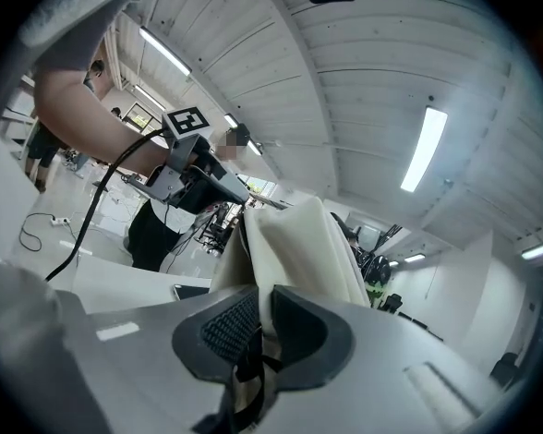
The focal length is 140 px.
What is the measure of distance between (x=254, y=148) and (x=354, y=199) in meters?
2.543

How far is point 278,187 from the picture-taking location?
4.853 m

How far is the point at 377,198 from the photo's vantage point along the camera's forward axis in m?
2.644

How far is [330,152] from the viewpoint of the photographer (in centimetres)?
205.4

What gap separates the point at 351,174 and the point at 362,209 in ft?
2.860

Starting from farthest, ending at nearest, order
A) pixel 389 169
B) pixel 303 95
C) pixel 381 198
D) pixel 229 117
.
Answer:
pixel 381 198 > pixel 229 117 > pixel 389 169 > pixel 303 95

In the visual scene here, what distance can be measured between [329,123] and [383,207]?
2210 millimetres

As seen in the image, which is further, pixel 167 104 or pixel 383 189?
pixel 167 104

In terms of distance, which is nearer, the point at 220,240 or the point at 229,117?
the point at 229,117

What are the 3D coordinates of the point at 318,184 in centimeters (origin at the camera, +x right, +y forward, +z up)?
(125.5, 359.5, 88.2)

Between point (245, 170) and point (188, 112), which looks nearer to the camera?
point (188, 112)

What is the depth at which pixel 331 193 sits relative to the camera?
334.4 cm

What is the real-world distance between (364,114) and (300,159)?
1.778 m

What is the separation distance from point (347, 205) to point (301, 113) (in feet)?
7.413

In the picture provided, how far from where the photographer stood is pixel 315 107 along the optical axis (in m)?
1.446

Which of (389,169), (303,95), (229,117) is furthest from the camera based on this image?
(229,117)

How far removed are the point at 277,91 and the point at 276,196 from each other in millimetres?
3375

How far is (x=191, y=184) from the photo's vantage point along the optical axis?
7.74 inches

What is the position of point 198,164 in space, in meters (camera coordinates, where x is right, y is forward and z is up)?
(-0.113, 0.192, 0.081)

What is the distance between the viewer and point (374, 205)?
8.947 feet

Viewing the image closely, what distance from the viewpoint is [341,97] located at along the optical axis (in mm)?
1275

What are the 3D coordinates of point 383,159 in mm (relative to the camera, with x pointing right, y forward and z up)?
(1721, 1716, 884)

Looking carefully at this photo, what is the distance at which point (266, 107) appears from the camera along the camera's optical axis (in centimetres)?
204.2
